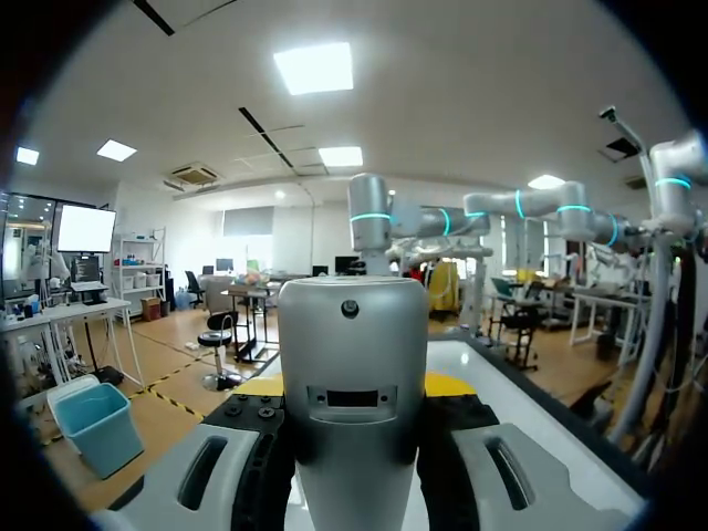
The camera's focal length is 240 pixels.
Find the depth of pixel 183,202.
Around 157.8 inches.
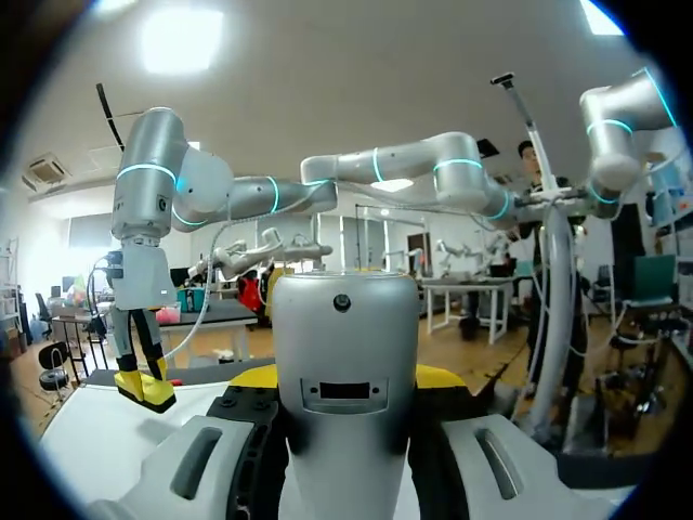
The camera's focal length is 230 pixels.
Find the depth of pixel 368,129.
Around 93.2 inches.
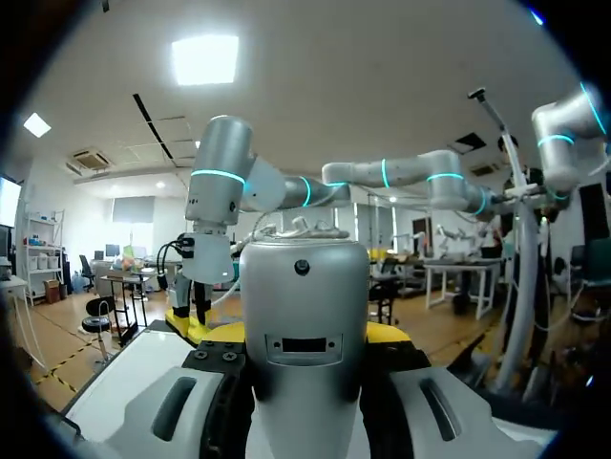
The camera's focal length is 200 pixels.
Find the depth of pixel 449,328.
Around 73.1 inches.
